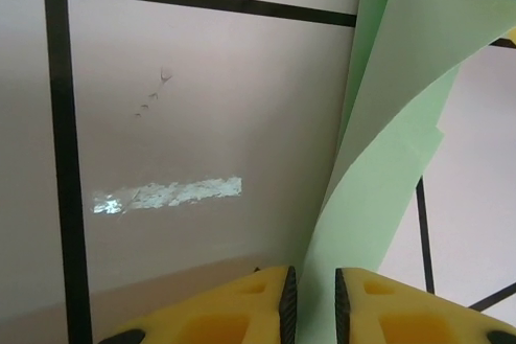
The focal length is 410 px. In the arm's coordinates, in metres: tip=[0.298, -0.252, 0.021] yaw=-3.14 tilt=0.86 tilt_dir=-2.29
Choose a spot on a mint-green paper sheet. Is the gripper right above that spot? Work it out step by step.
Mint-green paper sheet: pixel (439, 18)
Where the gripper would land: (292, 278)
Error right in the picture ≈ 0.024 m
Error up in the picture ≈ 0.064 m
Picture right, in the arm's axes = (cos(yaw), sin(yaw)) = (cos(-3.14), sin(-3.14)) = (-1.000, -0.002)
Picture up, in the arm's axes = (-sin(yaw), cos(yaw)) = (0.002, -1.000)
Move = error right × picture right + error up × picture up = 0.024 × (-1.000, -0.002) + 0.064 × (0.002, -1.000) = (-0.024, -0.064) m
New position = tip + move = (0.298, -0.252) + (-0.024, -0.064) = (0.274, -0.316) m
Length of the move = √((-0.024)² + (-0.064)²) = 0.068 m
Lined up (within 0.02 m)? 0.068 ≥ 0.02, so no
